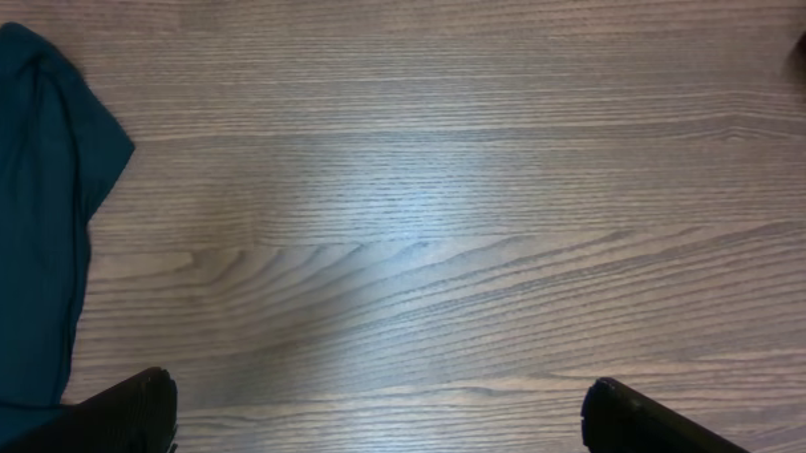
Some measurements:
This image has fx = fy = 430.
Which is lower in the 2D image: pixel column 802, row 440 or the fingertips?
pixel column 802, row 440

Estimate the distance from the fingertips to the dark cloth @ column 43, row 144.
326 mm

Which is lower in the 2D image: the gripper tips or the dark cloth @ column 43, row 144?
the gripper tips

